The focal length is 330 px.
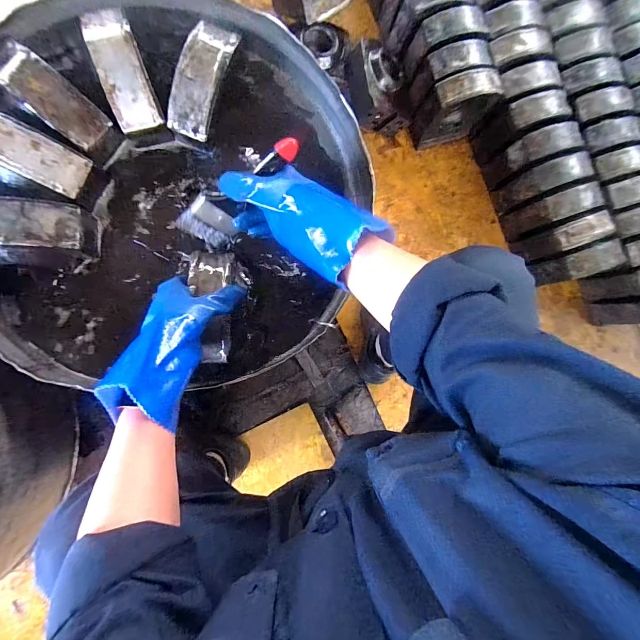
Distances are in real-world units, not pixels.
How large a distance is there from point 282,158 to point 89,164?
0.901 feet

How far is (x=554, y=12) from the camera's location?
2.593 feet

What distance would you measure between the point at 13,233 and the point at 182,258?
194 millimetres

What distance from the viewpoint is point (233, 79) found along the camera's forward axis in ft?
1.71

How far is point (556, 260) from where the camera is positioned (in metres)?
0.78

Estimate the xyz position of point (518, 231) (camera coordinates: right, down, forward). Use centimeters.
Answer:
(51.5, -22.9, 84.2)

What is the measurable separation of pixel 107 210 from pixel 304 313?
330 mm

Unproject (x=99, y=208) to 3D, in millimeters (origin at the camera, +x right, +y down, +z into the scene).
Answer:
(-323, -163, 478)

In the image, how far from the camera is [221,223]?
1.460ft

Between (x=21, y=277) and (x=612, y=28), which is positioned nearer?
(x=21, y=277)

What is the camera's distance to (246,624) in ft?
0.76

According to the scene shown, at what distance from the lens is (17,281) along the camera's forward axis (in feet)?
1.51

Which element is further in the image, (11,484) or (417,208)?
(417,208)

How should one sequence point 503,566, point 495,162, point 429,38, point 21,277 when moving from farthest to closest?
point 495,162
point 429,38
point 21,277
point 503,566

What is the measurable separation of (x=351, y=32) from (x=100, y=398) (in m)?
1.06

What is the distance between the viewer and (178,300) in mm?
396

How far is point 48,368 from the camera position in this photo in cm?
43.6

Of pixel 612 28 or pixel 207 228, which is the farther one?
pixel 612 28

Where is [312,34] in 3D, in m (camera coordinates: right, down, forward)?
(-0.018, -0.695, 0.794)

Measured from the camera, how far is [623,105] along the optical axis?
781 mm

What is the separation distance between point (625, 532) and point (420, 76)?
3.085 feet

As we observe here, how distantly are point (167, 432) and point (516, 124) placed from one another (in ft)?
3.13

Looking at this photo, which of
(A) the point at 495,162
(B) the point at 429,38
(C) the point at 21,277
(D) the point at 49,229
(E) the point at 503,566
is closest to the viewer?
(E) the point at 503,566
